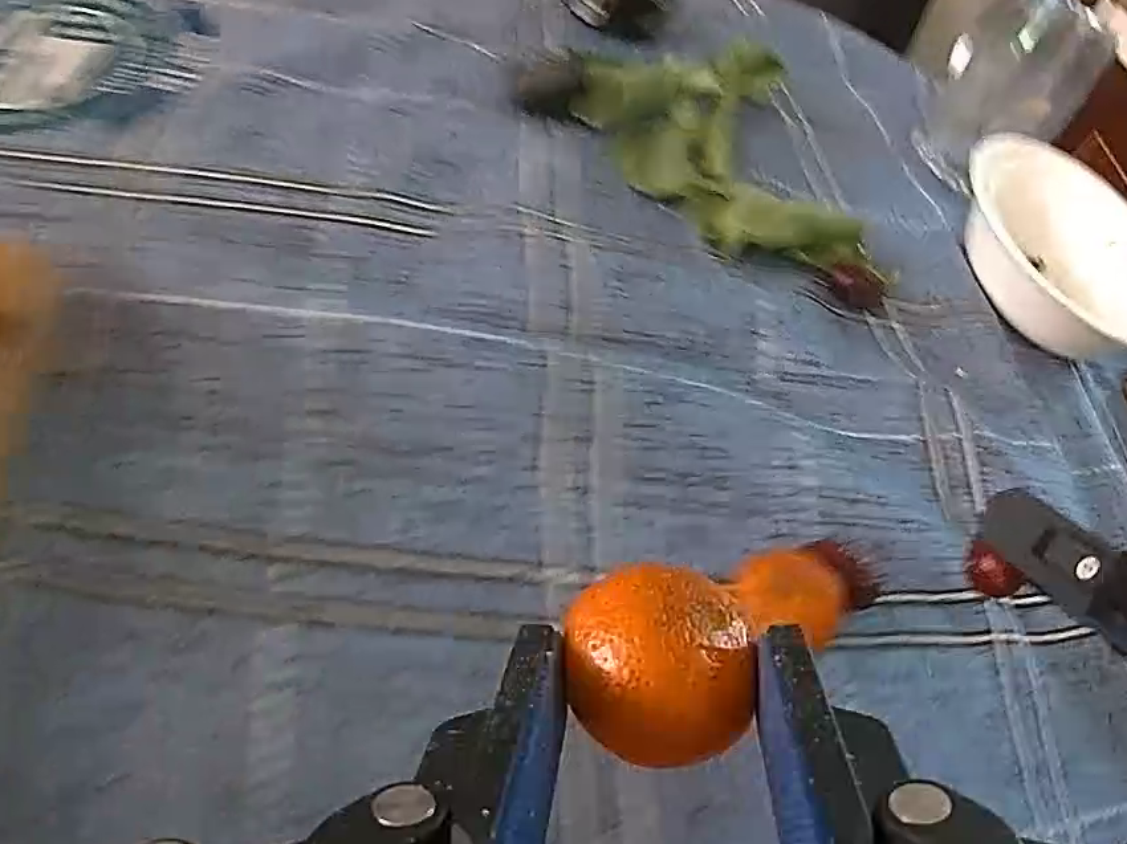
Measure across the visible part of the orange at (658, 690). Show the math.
Real span ≈ 3.1 cm
Edge pixels: (658, 565), (658, 766)
Span in pixels = 766 - 565 = 201 px
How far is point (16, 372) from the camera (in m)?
0.17
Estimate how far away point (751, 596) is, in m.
0.21
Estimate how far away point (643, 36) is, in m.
0.43
